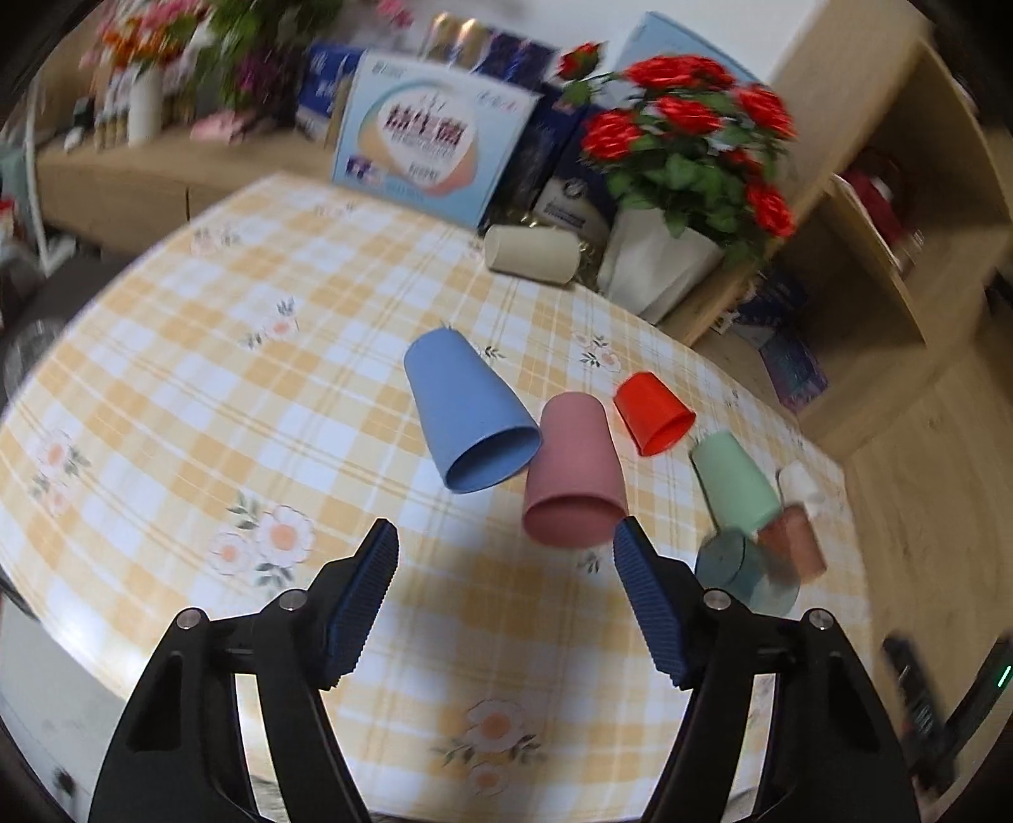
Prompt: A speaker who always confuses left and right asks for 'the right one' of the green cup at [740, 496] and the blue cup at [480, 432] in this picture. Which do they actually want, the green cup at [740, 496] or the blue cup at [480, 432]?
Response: The blue cup

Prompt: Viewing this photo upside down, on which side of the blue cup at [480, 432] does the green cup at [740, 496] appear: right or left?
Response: Left

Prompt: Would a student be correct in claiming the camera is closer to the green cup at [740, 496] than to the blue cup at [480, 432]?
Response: No

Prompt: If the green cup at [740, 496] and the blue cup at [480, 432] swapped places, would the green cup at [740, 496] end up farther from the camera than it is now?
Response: No

